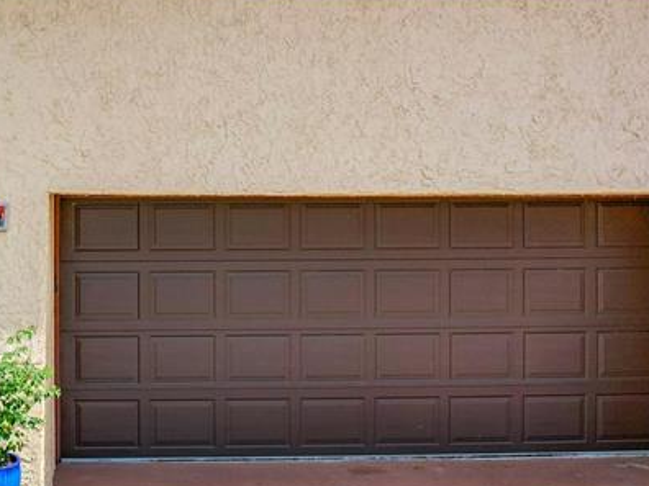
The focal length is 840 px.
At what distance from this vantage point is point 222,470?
29.8 ft

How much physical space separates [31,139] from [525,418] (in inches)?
245

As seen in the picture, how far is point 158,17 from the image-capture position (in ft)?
24.1

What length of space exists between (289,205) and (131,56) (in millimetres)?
2614

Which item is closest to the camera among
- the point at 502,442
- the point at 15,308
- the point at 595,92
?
the point at 15,308

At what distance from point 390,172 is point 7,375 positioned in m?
3.90

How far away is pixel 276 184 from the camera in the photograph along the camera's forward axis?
7.76 meters

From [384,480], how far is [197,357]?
2.26 m

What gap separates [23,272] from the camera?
709cm

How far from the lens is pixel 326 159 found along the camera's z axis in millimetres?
7845

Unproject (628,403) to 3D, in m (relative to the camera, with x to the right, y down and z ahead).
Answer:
(3.19, 1.71, 10.33)

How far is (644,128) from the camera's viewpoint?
856 centimetres

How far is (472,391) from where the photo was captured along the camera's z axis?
32.4 feet

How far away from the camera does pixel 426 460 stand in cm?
979

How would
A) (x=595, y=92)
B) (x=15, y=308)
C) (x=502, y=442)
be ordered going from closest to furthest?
(x=15, y=308) → (x=595, y=92) → (x=502, y=442)

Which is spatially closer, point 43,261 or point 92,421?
point 43,261

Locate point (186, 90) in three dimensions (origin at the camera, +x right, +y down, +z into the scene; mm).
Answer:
(-1264, -1393, 7456)

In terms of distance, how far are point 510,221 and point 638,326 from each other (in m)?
1.84

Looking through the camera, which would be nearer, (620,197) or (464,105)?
(464,105)

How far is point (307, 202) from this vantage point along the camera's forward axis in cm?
919

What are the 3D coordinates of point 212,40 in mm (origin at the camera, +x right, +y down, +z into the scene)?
(-1027, -1859, 7477)

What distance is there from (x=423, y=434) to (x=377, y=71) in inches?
165

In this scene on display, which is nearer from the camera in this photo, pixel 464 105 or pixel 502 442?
pixel 464 105
